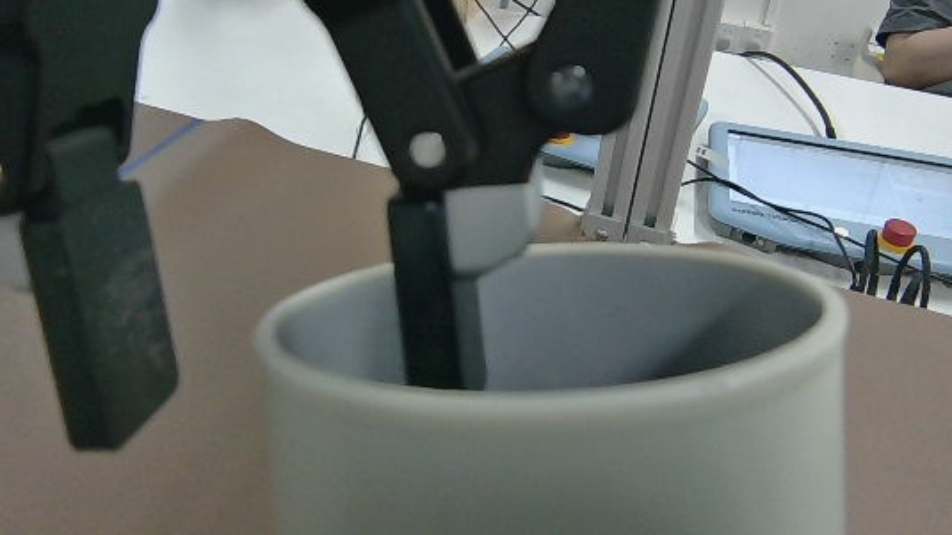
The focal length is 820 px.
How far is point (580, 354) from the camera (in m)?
0.18
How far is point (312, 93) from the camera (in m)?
1.05
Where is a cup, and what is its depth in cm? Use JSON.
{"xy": [648, 439], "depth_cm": 10.2}
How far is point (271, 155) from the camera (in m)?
0.71
